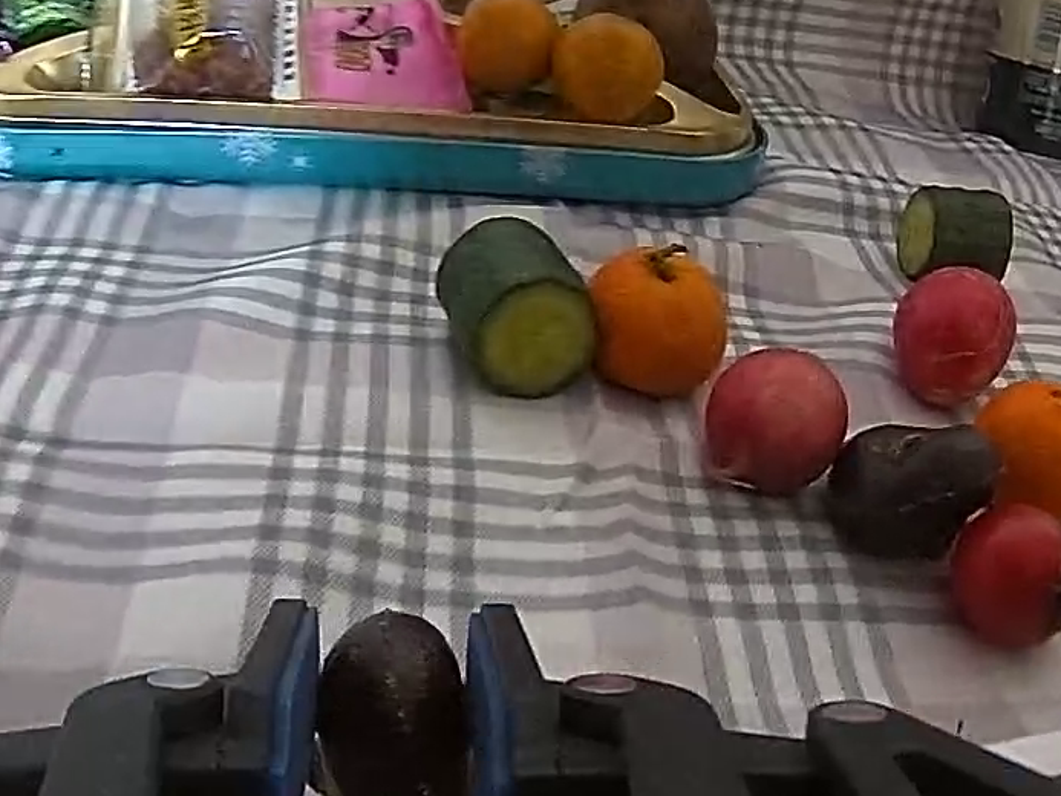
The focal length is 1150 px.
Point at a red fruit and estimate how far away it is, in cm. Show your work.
Location: (778, 411)
Endpoints: (775, 349), (775, 493)
Span in pixels = 493 − 349 = 144 px
Actual span ≈ 3.6 cm
Depth = focal length × actual span ÷ span in pixels = 1150 × 3.6 ÷ 144 = 28.8 cm
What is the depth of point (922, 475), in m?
0.253
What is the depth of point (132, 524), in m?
0.250
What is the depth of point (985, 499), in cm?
25.3
